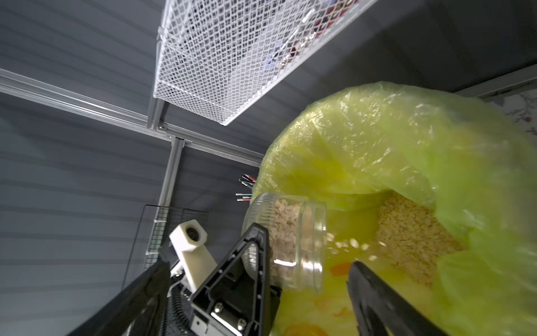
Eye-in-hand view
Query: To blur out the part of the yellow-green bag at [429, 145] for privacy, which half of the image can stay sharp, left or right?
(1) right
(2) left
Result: (2) left
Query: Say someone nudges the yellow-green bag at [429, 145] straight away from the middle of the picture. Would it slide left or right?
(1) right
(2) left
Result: (1) right
